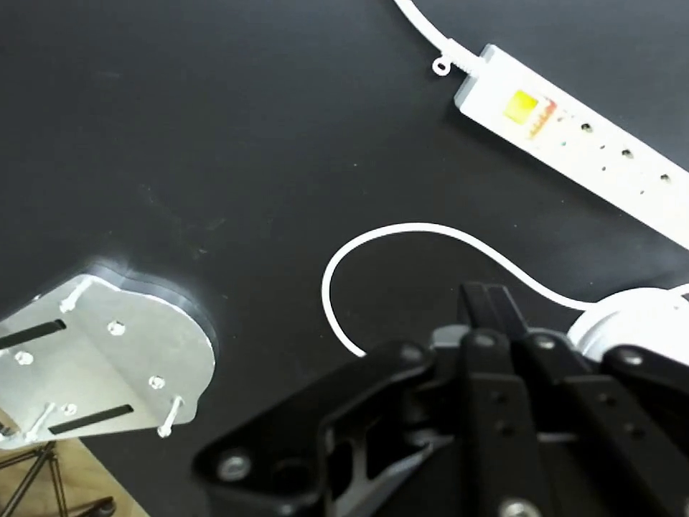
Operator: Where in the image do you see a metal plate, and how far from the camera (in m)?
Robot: (108, 345), 0.521 metres
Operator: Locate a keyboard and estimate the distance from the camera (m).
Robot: I don't see a keyboard.
